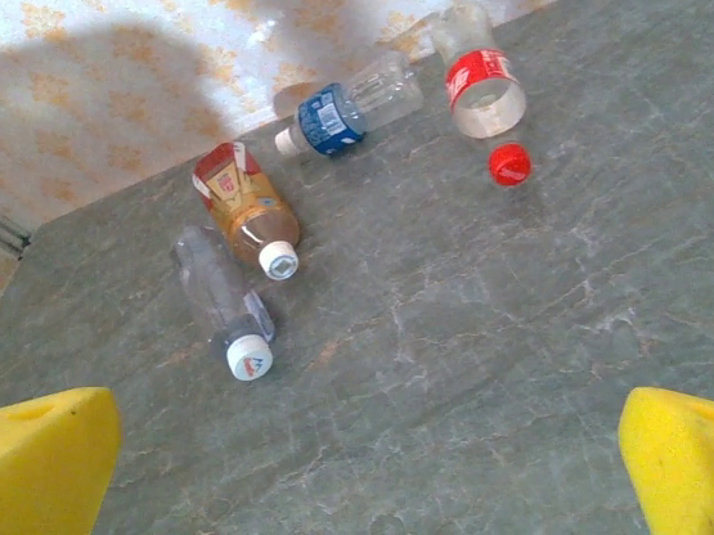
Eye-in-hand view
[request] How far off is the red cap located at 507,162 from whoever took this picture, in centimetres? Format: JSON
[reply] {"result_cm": 36.9}
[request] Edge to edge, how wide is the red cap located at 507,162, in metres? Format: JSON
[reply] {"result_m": 0.031}
